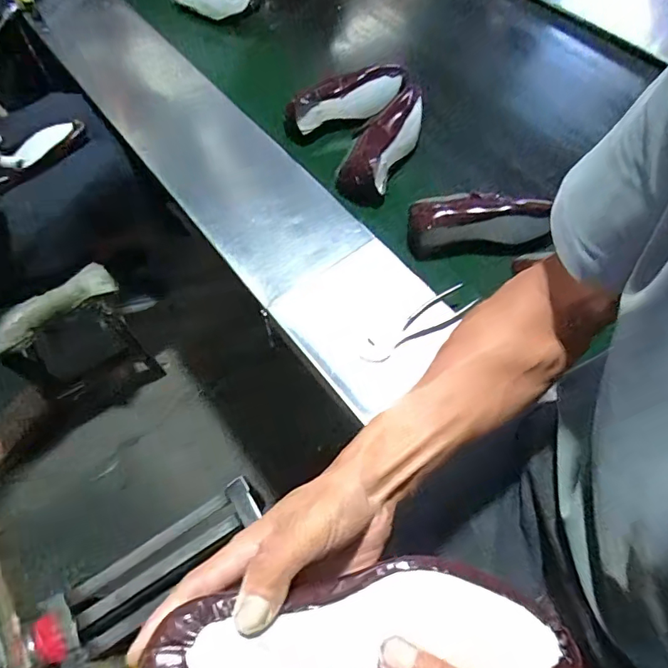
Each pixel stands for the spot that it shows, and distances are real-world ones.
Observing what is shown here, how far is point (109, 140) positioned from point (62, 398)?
0.721m

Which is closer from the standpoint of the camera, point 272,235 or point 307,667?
point 307,667

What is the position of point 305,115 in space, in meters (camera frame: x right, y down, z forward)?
(-0.056, -0.427, 0.966)

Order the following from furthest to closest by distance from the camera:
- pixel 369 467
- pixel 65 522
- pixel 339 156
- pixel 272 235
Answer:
pixel 65 522 > pixel 339 156 > pixel 272 235 > pixel 369 467

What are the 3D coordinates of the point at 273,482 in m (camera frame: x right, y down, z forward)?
(-0.175, 0.429, 1.432)

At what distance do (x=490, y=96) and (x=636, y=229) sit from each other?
905 millimetres

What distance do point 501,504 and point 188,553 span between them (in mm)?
800

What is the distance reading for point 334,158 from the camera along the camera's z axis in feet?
3.453

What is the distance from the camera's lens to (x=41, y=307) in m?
1.050

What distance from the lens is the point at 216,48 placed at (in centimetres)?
129.7

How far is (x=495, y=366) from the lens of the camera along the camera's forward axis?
15.36 inches

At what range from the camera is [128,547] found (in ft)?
4.356

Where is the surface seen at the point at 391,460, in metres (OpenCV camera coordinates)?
(0.042, 0.092, 0.360)

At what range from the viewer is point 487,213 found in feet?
2.636

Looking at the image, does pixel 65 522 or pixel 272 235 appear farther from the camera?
pixel 65 522

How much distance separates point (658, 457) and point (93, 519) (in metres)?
1.390

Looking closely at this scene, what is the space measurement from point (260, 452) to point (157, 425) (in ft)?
1.030

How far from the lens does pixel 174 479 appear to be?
1.399 m

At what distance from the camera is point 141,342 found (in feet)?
4.889

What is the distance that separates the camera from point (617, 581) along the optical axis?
347 millimetres

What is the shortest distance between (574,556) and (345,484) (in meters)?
0.219

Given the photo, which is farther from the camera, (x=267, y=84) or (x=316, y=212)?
(x=267, y=84)

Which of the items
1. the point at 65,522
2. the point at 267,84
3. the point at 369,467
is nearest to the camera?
the point at 369,467
